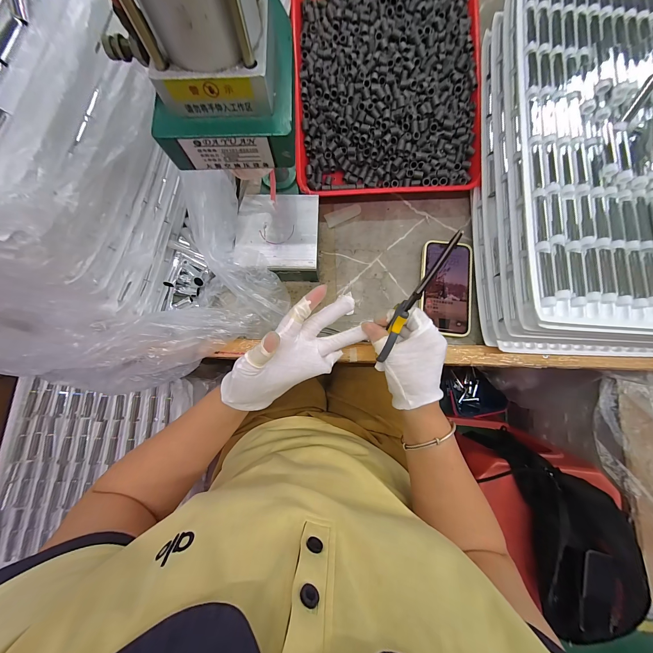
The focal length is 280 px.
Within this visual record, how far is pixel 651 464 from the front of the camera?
582mm

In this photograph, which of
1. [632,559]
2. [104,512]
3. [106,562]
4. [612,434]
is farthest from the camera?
[612,434]

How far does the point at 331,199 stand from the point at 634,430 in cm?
80.2

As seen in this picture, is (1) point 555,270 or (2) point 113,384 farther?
(2) point 113,384

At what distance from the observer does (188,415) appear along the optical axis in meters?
0.325

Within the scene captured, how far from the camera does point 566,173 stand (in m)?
0.327

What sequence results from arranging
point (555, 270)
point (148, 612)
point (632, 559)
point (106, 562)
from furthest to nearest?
point (632, 559), point (555, 270), point (106, 562), point (148, 612)

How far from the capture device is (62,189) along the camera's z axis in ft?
0.867

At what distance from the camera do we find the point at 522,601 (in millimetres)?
272

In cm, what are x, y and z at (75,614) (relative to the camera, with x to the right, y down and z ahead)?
(-14.5, 16.6, 16.0)

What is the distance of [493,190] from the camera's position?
1.312 ft

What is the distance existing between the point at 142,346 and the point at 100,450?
0.332 metres

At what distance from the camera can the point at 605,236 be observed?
12.40 inches

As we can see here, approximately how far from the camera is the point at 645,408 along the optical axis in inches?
23.51

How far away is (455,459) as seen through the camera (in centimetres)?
31.7

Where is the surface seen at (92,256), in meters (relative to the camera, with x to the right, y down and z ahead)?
(-0.259, -0.077, 0.306)

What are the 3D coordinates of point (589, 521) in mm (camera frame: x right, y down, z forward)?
(483, 359, 508)

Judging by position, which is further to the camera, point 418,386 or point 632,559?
point 632,559

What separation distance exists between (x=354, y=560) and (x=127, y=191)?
17.78 inches

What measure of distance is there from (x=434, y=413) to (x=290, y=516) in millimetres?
180

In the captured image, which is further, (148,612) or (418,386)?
(418,386)

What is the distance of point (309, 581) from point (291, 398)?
1.038 ft

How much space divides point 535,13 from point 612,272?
1.158 feet
